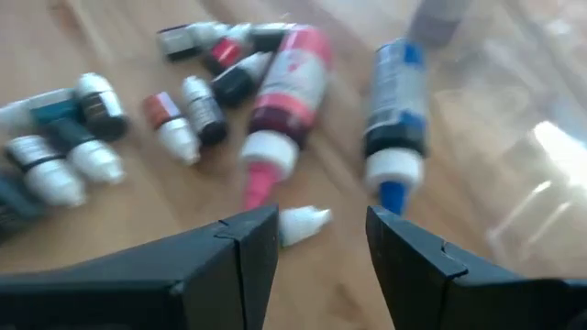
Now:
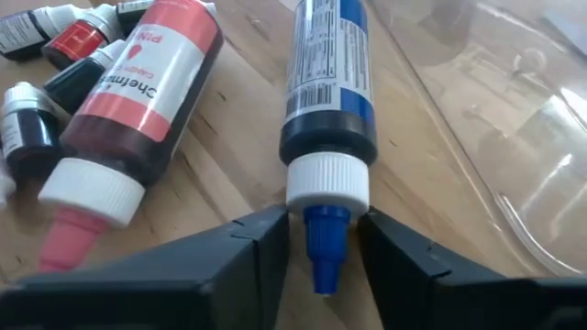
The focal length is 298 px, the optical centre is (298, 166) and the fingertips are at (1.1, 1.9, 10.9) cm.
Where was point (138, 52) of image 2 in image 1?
[296, 68]
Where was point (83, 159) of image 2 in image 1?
[270, 132]
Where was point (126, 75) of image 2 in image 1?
[290, 83]
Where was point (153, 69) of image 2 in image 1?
[305, 80]
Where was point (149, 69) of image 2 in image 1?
[303, 80]
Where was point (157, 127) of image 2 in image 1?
[309, 117]
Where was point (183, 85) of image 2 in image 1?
[319, 92]
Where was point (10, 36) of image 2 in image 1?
[174, 42]
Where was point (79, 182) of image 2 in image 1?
[269, 146]
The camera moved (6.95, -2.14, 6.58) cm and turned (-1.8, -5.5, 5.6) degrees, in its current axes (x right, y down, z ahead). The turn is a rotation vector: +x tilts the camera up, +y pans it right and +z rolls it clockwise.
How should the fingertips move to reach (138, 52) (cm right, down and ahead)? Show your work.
In image 1: (296, 68)
Lens distortion: small
Corrected for the turn = (296, 68) rotated by (1.8, 5.5, -5.6) degrees = (315, 57)
Parallax in x = 315 - 138 = 177 px
Pixels from centre = 315 - 298 = 17 px
Depth = (focal length * move right - pixels from centre * move ahead) / parallax = (298 * 6.95 - 17 * 6.58) / 177 = (2071.1 - 111.86) / 177 = 1959.24 / 177 = 11.1 cm
Right of the camera ≈ -6.1 cm
Down from the camera ≈ -4.3 cm
From the fingertips = (right, down, depth) - fingertips = (-6.1, -4.3, 11.1) - (1.1, 1.9, 10.9) = (-7.2, -6.2, 0.2) cm
Is that point where the fingertips would close? no
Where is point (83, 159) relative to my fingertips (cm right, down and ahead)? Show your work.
In image 1: (270, 132)
Lens distortion: small
Corrected for the turn = (270, 132) rotated by (1.8, 5.5, -5.6) degrees = (295, 124)
Parallax in x = 295 - 83 = 212 px
Pixels from centre = 295 - 298 = -3 px
Depth = (focal length * move right - pixels from centre * move ahead) / parallax = (298 * 6.95 - (-3) * 6.58) / 212 = (2071.1 - (-19.74)) / 212 = 2090.84 / 212 = 9.9 cm
Right of the camera = (x - centre x) * depth / focal length = (83 - 298) * 9.9 / 298 = -7.1 cm
Down from the camera = (y - centre y) * depth / focal length = (159 - 166) * 9.9 / 298 = -0.2 cm
From the fingertips = (right, down, depth) - fingertips = (-7.1, -0.2, 9.9) - (1.1, 1.9, 10.9) = (-8.2, -2.1, -1.0) cm
Is that point where the fingertips would close? no
